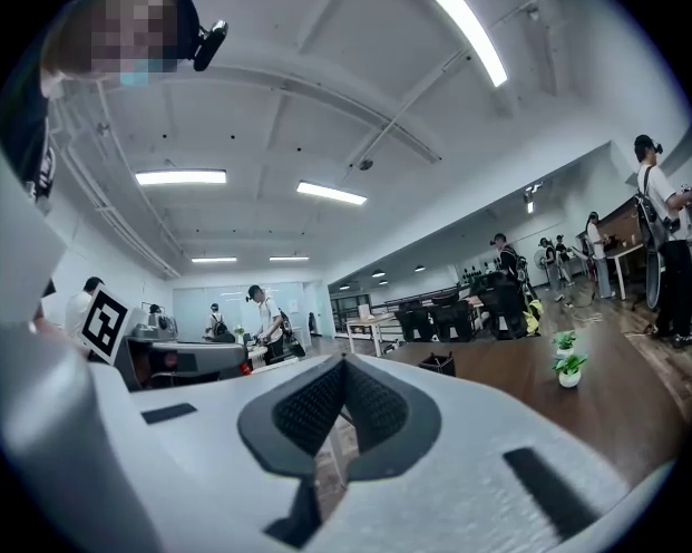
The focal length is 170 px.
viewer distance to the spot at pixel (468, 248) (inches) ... 169
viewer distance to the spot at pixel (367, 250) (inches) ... 185
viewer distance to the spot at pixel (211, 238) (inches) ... 161
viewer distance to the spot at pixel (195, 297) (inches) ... 165
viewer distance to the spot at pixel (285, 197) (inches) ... 137
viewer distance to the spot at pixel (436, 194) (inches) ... 111
